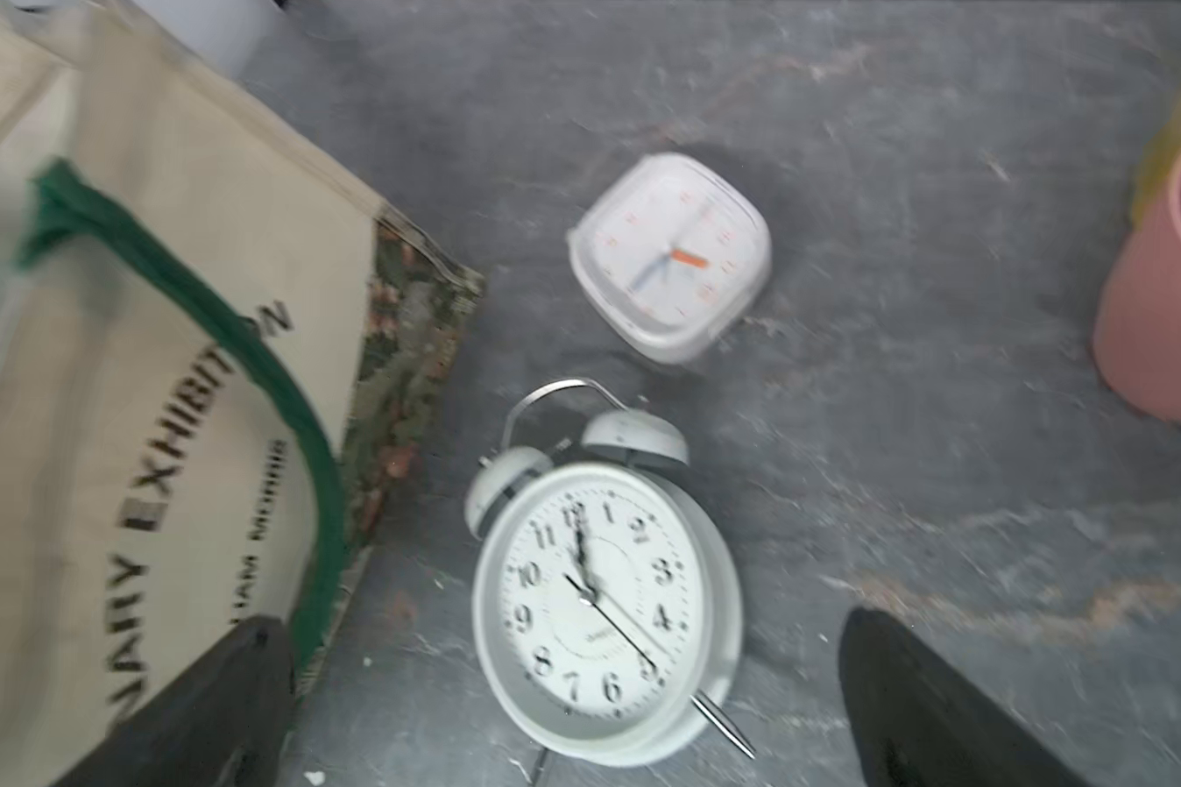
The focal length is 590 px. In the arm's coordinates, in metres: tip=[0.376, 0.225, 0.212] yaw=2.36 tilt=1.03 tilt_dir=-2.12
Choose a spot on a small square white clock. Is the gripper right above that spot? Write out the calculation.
Small square white clock: pixel (670, 258)
Going straight down, the gripper lands at: (721, 663)
Gap right in the picture: about -0.002 m
Gap up in the picture: about 0.174 m
Picture right, in the arm's axes = (cos(yaw), sin(yaw)) = (cos(2.36), sin(2.36)) = (-0.710, 0.704)
Picture up, in the arm's axes = (-sin(yaw), cos(yaw)) = (-0.704, -0.710)
Move = gap right * picture right + gap up * picture up = -0.002 * (-0.710, 0.704) + 0.174 * (-0.704, -0.710) = (-0.121, -0.125) m
Goal = tip + move = (0.376, 0.225) + (-0.121, -0.125) = (0.255, 0.100) m
Distance to move = sqrt((-0.121)^2 + (-0.125)^2) = 0.174 m
Lined up (within 0.02 m)? 0.174 >= 0.02, so no
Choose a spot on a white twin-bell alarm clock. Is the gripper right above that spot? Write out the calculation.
White twin-bell alarm clock: pixel (596, 604)
Going straight down, the gripper lands at: (721, 663)
Gap right in the picture: about -0.046 m
Gap up in the picture: about 0.019 m
Picture right, in the arm's axes = (cos(yaw), sin(yaw)) = (cos(2.36), sin(2.36)) = (-0.710, 0.704)
Picture up, in the arm's axes = (-sin(yaw), cos(yaw)) = (-0.704, -0.710)
Move = gap right * picture right + gap up * picture up = -0.046 * (-0.710, 0.704) + 0.019 * (-0.704, -0.710) = (0.019, -0.046) m
Goal = tip + move = (0.376, 0.225) + (0.019, -0.046) = (0.395, 0.179) m
Distance to move = sqrt(0.019^2 + (-0.046)^2) = 0.050 m
Lined up (within 0.02 m)? 0.050 >= 0.02, so no
